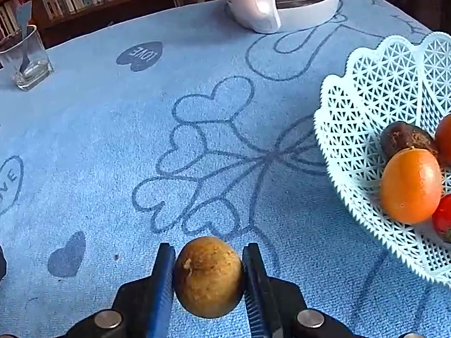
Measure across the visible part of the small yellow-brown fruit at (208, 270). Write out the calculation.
True span ≈ 2.8 cm
Opposite edges: (208, 236), (208, 319)
Apparent span = 319 − 236 = 83 px
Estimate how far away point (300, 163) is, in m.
0.233
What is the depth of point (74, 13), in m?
1.611
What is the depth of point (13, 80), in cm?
45.1
